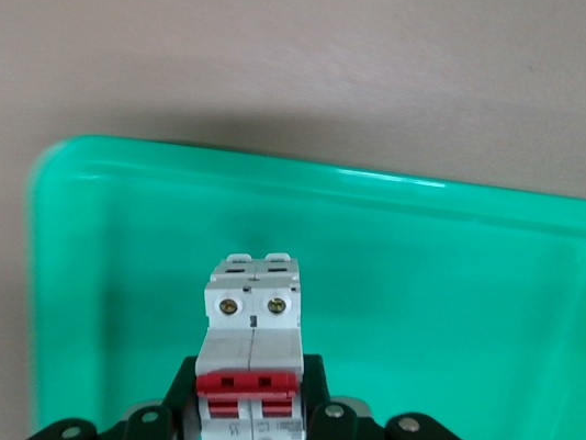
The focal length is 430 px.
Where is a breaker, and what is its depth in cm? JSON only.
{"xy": [249, 369], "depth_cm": 13.8}
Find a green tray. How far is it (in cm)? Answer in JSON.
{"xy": [464, 304], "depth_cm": 24.9}
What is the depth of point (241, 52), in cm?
22.1
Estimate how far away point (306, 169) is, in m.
0.204
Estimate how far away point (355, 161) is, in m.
0.233
